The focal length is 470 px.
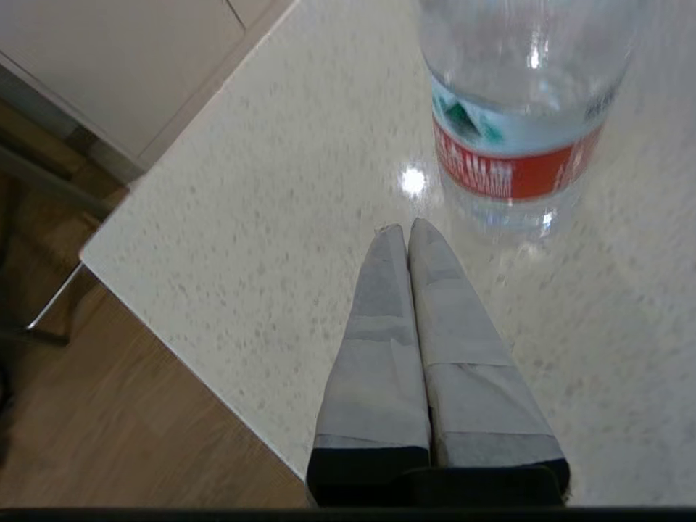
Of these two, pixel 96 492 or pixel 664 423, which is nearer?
pixel 664 423

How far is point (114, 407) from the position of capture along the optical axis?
50.00 inches

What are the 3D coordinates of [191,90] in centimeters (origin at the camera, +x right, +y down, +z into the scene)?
(-46.9, -51.5, 144.3)

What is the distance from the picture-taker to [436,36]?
0.136 metres

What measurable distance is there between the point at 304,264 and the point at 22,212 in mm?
1715

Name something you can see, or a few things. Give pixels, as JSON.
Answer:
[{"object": "small clear red-labelled water bottle", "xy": [521, 124]}]

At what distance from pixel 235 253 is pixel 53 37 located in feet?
3.875

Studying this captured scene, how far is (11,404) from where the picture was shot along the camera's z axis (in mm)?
1399

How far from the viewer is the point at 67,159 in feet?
5.151

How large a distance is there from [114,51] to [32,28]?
18.3cm

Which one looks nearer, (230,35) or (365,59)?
(365,59)

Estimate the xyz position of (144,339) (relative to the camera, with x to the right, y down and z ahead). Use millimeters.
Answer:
(-549, 213, 1295)

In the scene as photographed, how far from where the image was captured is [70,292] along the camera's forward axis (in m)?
1.442

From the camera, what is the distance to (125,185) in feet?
4.987

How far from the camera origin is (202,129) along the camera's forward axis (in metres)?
0.322

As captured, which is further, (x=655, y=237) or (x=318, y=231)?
(x=318, y=231)

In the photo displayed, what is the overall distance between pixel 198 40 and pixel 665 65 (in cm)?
135.8

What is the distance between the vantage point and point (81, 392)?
4.338 ft
